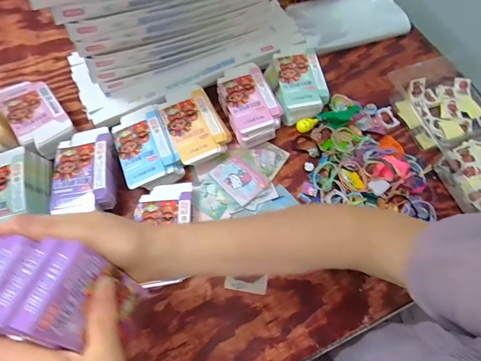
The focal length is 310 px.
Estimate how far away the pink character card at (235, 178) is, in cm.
54.4
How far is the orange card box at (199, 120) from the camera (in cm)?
57.2
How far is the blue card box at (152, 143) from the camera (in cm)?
55.5
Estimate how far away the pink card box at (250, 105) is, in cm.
58.9
